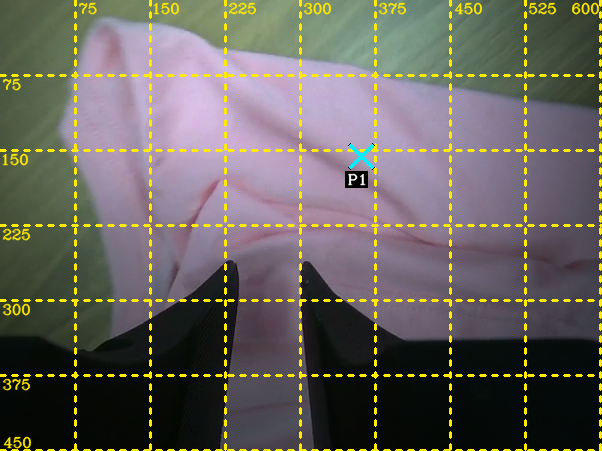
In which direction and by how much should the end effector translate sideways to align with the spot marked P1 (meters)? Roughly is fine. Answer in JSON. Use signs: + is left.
{"left_m": -0.04}

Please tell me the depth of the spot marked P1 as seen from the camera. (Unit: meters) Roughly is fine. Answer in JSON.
{"value_m": 0.17}

